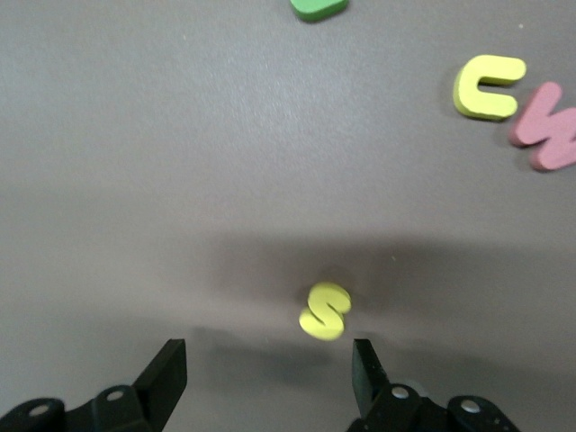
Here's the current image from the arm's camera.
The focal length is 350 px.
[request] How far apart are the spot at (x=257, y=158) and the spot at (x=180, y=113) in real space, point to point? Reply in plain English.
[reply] Just about 1.7 inches.
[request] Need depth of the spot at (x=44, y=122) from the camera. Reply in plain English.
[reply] Around 6.7 inches.
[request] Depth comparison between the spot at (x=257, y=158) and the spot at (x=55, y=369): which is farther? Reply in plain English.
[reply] The spot at (x=55, y=369), I'd say.
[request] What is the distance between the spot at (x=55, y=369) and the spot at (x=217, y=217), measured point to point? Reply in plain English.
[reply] Approximately 5.0 inches.
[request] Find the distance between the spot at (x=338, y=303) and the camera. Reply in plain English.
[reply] About 6.3 inches from the camera.
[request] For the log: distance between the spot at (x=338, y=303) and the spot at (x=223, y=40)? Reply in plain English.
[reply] Roughly 5.1 inches in a straight line.
